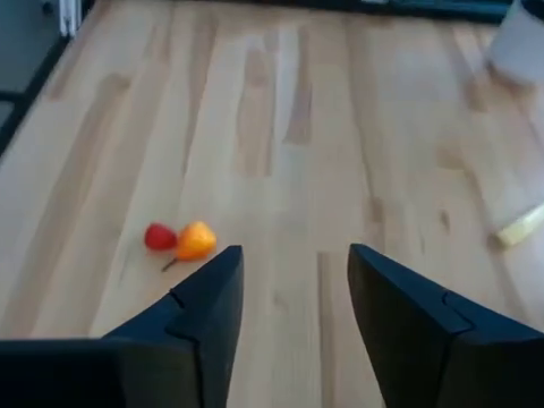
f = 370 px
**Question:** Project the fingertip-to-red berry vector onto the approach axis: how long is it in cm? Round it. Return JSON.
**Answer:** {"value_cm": 19}

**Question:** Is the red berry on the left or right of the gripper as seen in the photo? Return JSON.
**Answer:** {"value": "left"}

